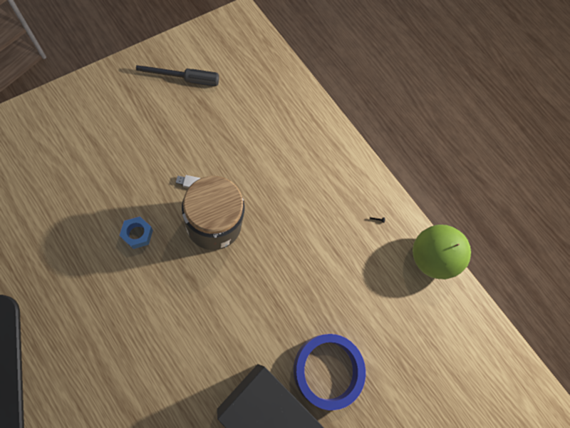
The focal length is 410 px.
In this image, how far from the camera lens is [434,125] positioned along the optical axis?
1871mm

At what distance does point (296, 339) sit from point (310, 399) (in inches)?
3.26

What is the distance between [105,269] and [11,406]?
7.62 inches

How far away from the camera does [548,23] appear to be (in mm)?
2193

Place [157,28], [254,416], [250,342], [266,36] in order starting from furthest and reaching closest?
[157,28], [266,36], [250,342], [254,416]

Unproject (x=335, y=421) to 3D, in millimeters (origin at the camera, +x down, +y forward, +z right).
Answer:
(287, 568, 69)

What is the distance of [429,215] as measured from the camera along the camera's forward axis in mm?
1726

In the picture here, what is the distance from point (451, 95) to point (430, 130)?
0.238m

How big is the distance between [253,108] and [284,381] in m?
0.434

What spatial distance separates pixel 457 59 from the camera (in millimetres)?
2015

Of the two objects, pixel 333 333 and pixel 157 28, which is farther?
pixel 157 28

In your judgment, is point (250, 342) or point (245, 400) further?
point (250, 342)

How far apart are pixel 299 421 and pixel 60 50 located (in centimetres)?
178.8

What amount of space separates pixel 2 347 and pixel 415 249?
0.580m

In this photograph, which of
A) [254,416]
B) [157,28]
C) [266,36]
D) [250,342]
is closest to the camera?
[254,416]

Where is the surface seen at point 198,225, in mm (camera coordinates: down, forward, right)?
(14, 521, -110)

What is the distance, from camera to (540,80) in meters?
2.058

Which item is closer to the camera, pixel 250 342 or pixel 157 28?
pixel 250 342

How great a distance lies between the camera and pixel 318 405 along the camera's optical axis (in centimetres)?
54.8

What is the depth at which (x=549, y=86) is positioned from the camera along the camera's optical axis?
6.746ft

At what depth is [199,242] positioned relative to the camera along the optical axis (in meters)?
0.584

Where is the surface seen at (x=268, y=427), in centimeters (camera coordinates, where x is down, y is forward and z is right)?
(24.5, 47.2, -1.9)

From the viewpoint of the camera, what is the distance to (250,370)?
0.571 m
